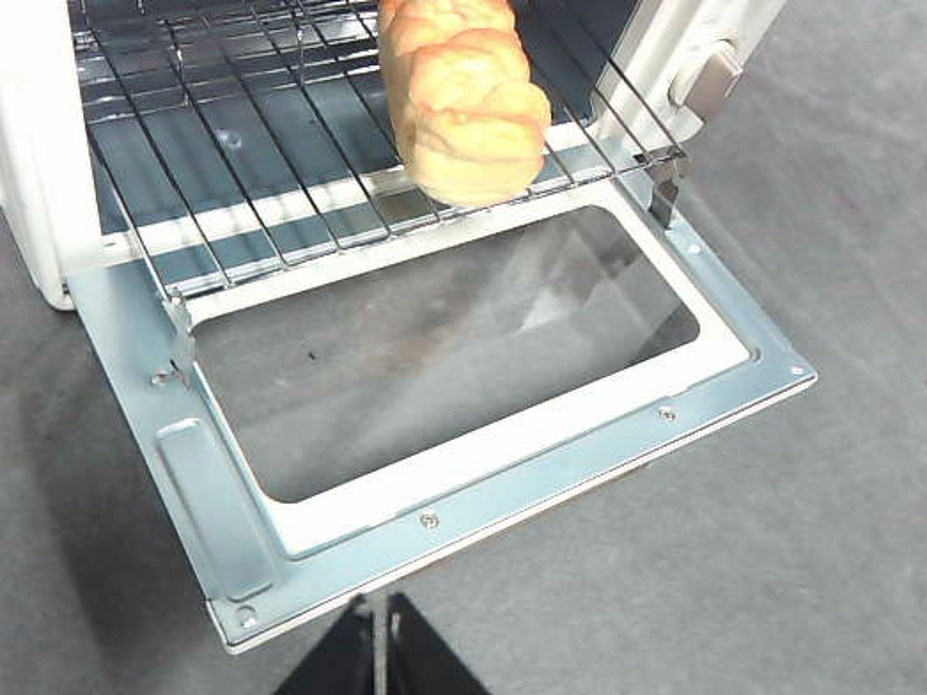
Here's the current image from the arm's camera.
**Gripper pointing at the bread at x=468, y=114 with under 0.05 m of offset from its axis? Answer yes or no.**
No

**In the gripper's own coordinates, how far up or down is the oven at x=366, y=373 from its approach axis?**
Down 3.6 cm

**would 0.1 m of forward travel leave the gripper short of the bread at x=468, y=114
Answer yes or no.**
Yes

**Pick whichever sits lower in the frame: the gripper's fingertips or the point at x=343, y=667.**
The point at x=343, y=667

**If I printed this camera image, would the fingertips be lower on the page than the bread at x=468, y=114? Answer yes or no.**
Yes

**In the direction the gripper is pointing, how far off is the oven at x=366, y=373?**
24.3 cm

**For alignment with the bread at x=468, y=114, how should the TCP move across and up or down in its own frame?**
Right 3.2 cm, up 7.6 cm

